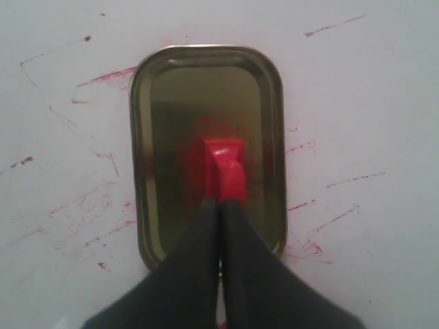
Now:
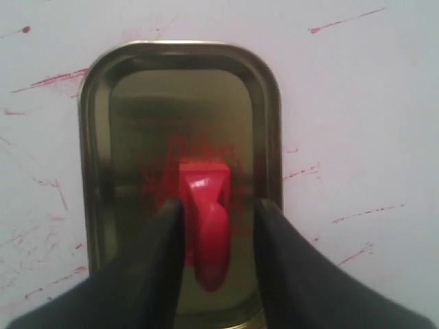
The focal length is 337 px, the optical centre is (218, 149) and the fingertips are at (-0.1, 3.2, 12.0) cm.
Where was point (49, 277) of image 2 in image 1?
[104, 229]
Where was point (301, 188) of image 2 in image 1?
[300, 159]
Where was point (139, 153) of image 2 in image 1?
[174, 132]
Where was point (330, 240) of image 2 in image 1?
[325, 202]
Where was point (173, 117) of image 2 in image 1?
[200, 104]
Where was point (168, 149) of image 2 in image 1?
[196, 129]
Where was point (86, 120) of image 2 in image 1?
[134, 107]
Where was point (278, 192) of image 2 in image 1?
[282, 163]
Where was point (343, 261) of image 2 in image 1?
[335, 218]
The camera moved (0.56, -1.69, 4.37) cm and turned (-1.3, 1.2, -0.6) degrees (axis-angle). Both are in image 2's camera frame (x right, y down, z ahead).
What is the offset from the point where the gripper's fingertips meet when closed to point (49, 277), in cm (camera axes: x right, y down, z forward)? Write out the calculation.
In image 1: (104, 229)
Lens distortion: small
Without the rotation = (104, 229) rotated by (1.3, -1.2, 0.6) degrees = (96, 220)
Shift in y = 220 − 277 = -57 px
Pixels from centre = 220 − 149 = 71 px
Depth = (focal length × move down − pixels from centre × move ahead) ÷ shift = (337 × (-1.69) − 71 × 4.37) ÷ (-57) = (-569.53 − 310.27) ÷ (-57) = -879.8 ÷ (-57) = 15.4 cm
Right of the camera = (x − centre x) × depth ÷ focal length = (49 − 218) × 15.4 ÷ 337 = -7.7 cm
Down from the camera = (y − centre y) × depth ÷ focal length = (277 − 149) × 15.4 ÷ 337 = 5.8 cm
From the fingertips = (right, down, depth) − fingertips = (-7.7, 5.8, 15.4) − (-0.1, 3.2, 12.0) = (-7.6, 2.6, 3.4) cm
Would closing now pinch that exact spot? no
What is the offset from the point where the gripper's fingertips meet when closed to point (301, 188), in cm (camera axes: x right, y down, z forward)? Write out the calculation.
In image 1: (300, 159)
Lens distortion: small
Without the rotation = (300, 159) rotated by (1.3, -1.2, 0.6) degrees = (292, 152)
Shift in y = 152 − 188 = -36 px
Pixels from centre = 152 − 149 = 3 px
Depth = (focal length × move down − pixels from centre × move ahead) ÷ shift = (337 × (-1.69) − 3 × 4.37) ÷ (-36) = (-569.53 − 13.11) ÷ (-36) = -582.64 ÷ (-36) = 16.2 cm
Right of the camera = (x − centre x) × depth ÷ focal length = (301 − 218) × 16.2 ÷ 337 = 4.0 cm
Down from the camera = (y − centre y) × depth ÷ focal length = (188 − 149) × 16.2 ÷ 337 = 1.9 cm
From the fingertips = (right, down, depth) − fingertips = (4.0, 1.9, 16.2) − (-0.1, 3.2, 12.0) = (4.1, -1.3, 4.2) cm
Would closing now pinch that exact spot? no
